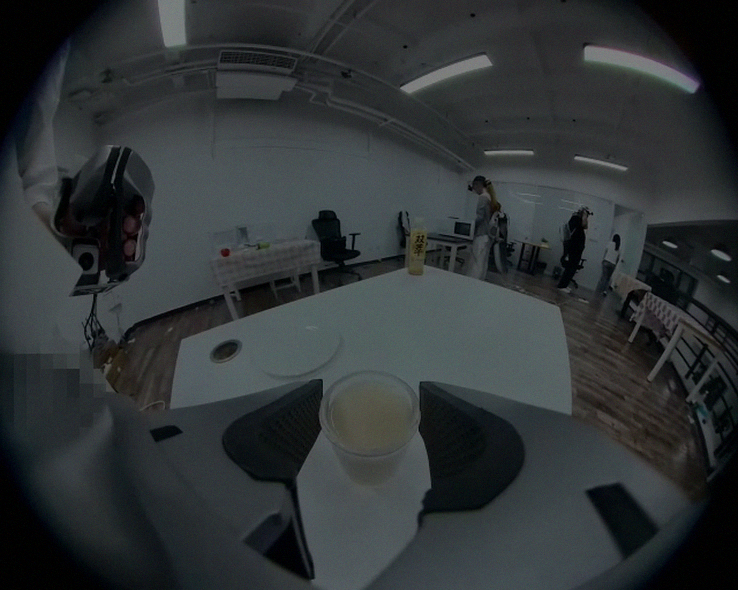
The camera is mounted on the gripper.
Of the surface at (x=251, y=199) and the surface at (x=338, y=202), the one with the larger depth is the surface at (x=338, y=202).
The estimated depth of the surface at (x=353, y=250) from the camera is 268 cm.
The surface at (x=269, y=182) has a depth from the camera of 194 cm.
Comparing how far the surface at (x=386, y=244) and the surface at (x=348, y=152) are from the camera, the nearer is the surface at (x=348, y=152).
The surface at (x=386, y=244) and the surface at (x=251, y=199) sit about 268 cm from each other.
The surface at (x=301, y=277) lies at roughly 280 cm from the camera.
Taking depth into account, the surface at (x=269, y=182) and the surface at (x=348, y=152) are 143 cm apart.
